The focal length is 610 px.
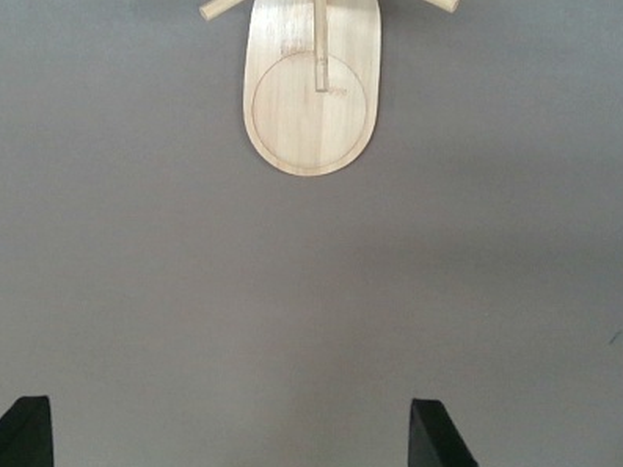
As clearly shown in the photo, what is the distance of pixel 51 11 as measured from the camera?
606mm

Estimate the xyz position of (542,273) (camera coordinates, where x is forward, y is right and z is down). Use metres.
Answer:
(0.686, 0.251, 0.043)

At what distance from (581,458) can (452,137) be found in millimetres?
416

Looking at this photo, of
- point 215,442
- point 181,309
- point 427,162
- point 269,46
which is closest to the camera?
point 269,46

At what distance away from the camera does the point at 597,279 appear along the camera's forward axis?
68.8 centimetres

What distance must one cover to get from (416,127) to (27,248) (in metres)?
0.454

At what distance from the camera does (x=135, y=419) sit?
2.406 ft

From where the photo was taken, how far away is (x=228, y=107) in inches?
25.00

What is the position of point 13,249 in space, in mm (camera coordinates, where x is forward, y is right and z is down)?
(675, -342, 19)

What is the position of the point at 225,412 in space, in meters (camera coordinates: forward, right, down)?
(0.731, -0.104, 0.214)

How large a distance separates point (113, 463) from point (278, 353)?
257 mm

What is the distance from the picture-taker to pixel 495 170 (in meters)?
0.655

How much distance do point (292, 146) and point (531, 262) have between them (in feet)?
0.951

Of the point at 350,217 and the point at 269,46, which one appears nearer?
the point at 269,46

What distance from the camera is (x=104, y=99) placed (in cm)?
63.1

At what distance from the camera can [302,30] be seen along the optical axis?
60.6 cm

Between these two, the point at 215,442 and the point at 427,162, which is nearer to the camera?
the point at 427,162

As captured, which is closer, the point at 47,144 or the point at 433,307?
the point at 47,144

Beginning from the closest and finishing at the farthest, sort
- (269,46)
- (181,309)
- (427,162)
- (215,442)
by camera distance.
(269,46)
(427,162)
(181,309)
(215,442)

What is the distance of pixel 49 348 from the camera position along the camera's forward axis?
2.322ft

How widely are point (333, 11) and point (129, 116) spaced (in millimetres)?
240

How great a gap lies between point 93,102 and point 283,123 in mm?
206

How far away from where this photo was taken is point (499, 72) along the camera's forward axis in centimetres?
62.9
